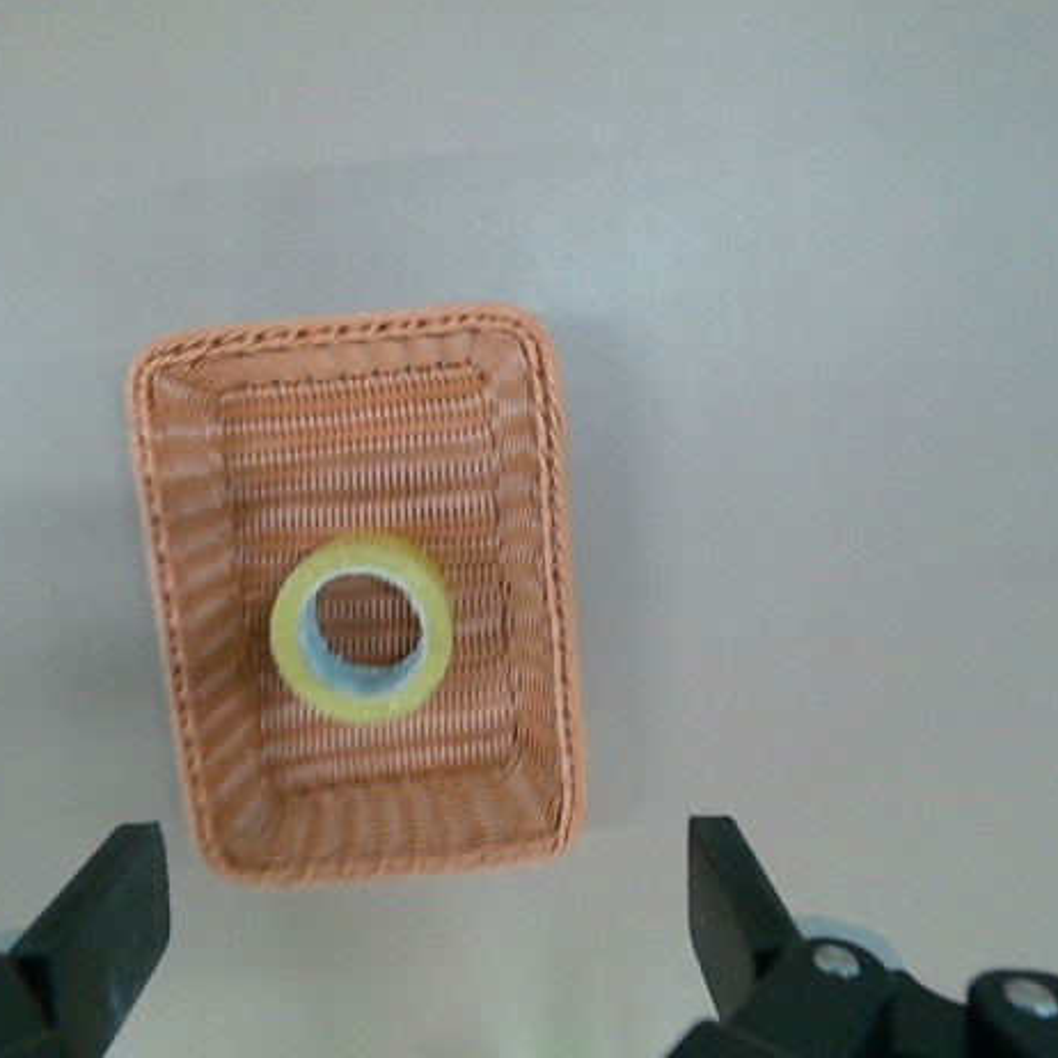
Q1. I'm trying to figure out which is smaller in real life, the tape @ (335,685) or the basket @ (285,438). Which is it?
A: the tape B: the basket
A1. A

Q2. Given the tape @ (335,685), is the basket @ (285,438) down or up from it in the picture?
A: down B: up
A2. B

